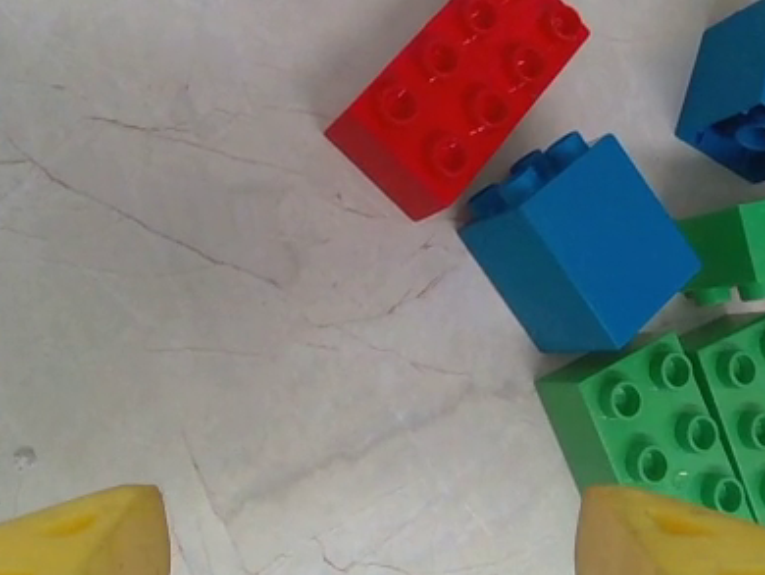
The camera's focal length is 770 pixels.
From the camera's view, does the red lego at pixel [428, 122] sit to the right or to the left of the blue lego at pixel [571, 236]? left
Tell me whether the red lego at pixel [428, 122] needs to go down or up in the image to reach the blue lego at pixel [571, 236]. down
